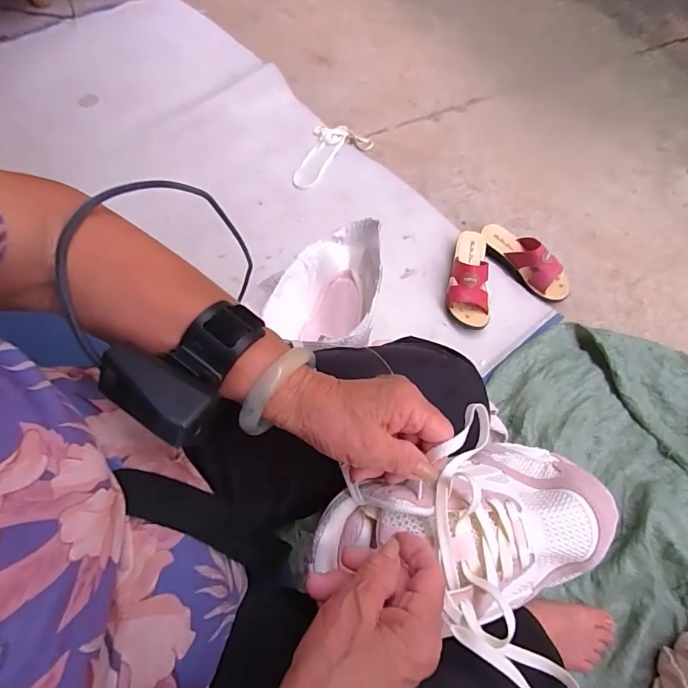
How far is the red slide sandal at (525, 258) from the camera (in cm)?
92.4
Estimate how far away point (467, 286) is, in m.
0.851
